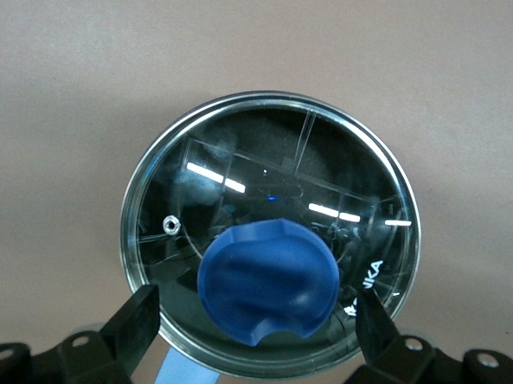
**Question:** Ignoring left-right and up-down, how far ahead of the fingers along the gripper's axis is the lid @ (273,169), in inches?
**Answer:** 2 in

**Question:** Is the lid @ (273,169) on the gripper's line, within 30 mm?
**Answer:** No

